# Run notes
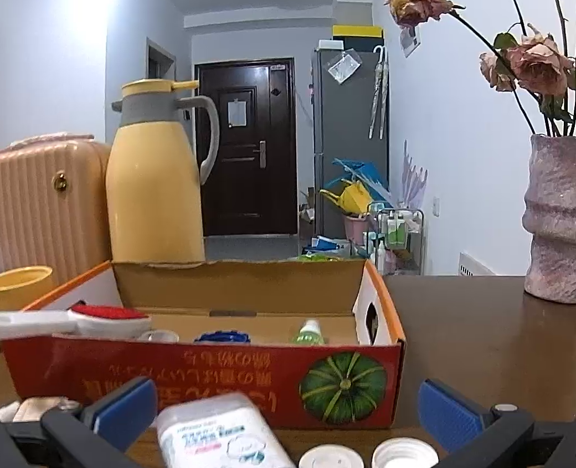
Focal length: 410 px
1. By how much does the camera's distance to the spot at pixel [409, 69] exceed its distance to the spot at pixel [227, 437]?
roughly 206.7 centimeters
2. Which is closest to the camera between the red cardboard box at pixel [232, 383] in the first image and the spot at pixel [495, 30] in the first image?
the red cardboard box at pixel [232, 383] in the first image
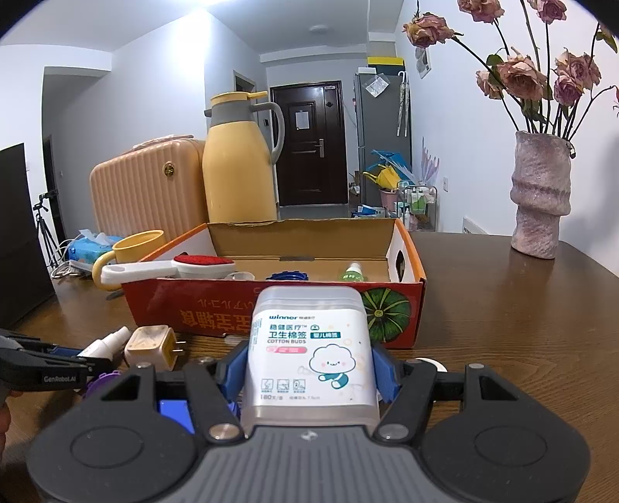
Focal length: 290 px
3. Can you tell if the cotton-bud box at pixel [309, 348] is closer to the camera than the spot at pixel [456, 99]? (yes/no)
yes
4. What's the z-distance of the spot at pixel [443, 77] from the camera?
roughly 132.9 centimeters
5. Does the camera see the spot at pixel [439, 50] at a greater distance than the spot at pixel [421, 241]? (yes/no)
yes
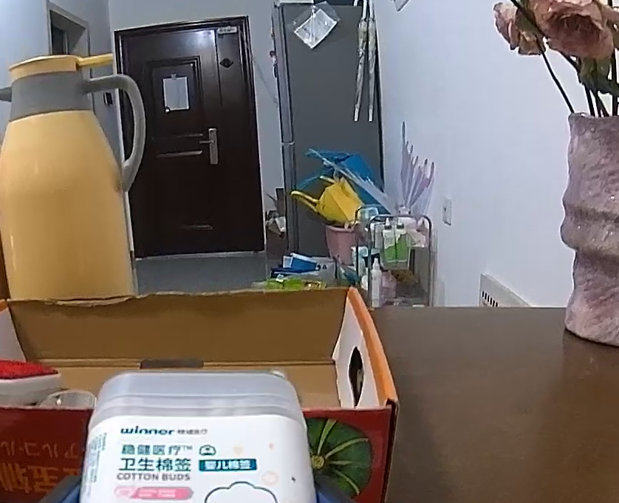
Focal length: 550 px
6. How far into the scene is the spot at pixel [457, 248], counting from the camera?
roughly 182.8 centimeters
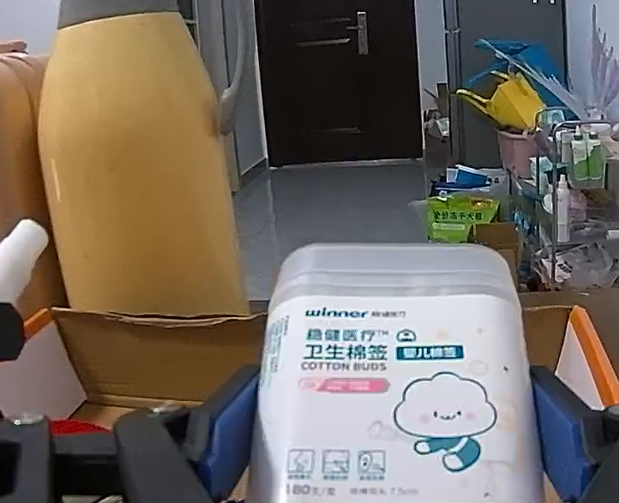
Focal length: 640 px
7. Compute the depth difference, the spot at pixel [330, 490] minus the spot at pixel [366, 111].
roughly -449.4 centimeters
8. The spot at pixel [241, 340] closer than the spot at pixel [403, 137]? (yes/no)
yes
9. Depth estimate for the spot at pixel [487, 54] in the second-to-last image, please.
roughly 143.5 centimeters
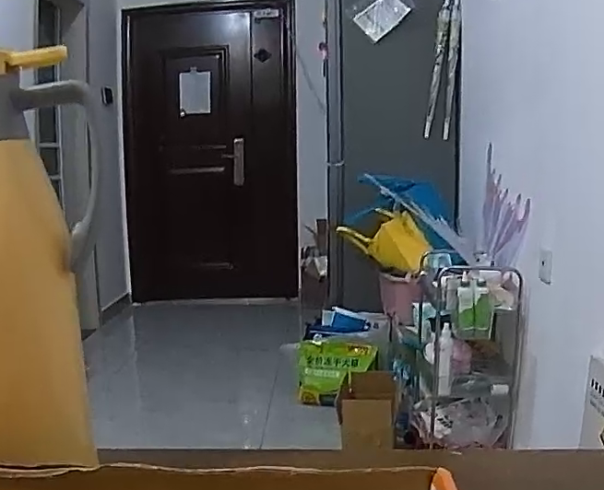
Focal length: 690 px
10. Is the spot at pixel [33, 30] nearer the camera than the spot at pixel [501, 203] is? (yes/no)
no
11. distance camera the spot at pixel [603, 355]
roughly 134.9 centimeters
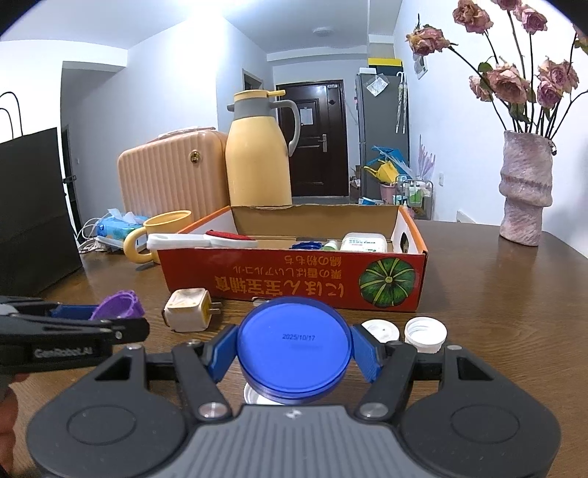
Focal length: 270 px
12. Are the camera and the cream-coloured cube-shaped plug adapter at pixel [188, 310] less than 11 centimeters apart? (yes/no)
no
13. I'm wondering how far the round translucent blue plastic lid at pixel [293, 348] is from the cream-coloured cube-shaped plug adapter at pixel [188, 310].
roughly 17.2 centimeters
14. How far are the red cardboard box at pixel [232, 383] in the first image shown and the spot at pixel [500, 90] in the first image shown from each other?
roughly 58.4 centimeters
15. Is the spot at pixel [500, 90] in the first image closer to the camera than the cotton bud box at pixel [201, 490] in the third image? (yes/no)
no
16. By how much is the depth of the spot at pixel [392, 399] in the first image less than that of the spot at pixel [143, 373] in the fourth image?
13.6 centimeters
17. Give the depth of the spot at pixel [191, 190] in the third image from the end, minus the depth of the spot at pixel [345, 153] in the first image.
-262.0 centimeters
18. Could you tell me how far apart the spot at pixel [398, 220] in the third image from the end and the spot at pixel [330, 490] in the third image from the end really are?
roughly 331.4 centimeters
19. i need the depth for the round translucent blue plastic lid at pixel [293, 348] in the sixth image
roughly 13.3 centimeters
